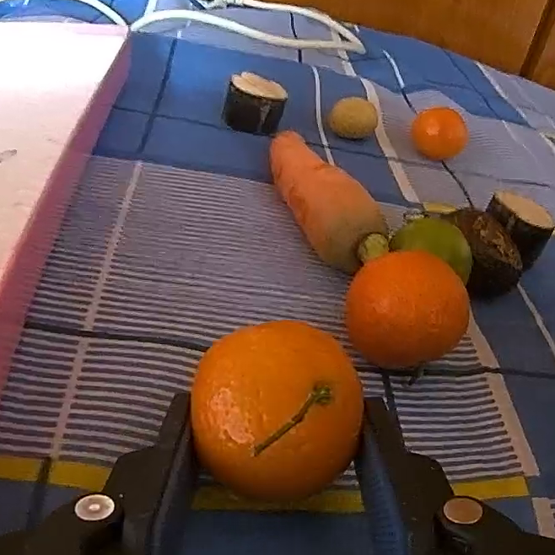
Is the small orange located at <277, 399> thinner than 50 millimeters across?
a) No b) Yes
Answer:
b)
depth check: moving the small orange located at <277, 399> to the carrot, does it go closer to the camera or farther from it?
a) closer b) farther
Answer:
b)
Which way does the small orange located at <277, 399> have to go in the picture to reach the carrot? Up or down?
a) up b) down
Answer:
a)
